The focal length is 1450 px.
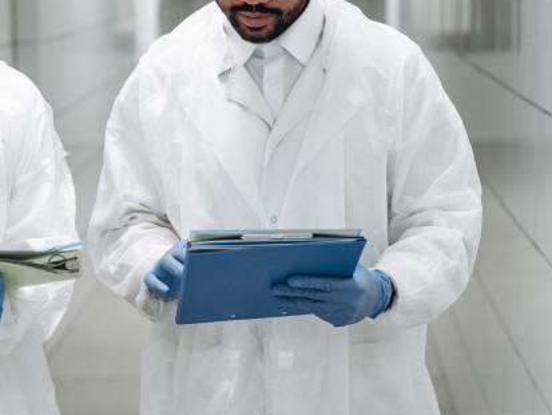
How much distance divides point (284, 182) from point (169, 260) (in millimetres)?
275

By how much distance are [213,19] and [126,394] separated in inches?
126

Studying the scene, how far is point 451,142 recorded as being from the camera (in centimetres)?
253

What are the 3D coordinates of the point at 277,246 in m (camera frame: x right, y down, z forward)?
(0.00, 0.06, 2.17)

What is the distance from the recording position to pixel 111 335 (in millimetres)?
6455

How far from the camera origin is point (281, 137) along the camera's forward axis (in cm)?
247

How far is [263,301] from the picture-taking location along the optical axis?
226 cm

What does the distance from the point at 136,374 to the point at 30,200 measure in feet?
11.6

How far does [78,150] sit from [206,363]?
5794mm

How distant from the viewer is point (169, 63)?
2.52 metres

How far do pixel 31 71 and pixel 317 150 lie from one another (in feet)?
14.0

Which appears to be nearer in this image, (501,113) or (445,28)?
(501,113)

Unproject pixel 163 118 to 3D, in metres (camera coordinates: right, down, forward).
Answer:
(-0.19, -0.15, 2.49)

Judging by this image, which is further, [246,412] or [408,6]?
[408,6]

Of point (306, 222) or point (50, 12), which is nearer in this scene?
point (306, 222)

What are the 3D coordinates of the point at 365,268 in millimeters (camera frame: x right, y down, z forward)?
(148, 100, 2381)

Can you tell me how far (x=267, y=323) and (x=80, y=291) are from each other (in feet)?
16.5

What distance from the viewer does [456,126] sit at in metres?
2.53

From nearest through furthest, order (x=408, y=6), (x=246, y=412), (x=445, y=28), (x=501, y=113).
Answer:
1. (x=246, y=412)
2. (x=501, y=113)
3. (x=445, y=28)
4. (x=408, y=6)

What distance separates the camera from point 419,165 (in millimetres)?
2532

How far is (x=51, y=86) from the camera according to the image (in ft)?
23.0

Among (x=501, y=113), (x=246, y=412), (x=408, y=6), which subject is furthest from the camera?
(x=408, y=6)

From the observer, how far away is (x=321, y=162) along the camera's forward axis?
2.46 metres
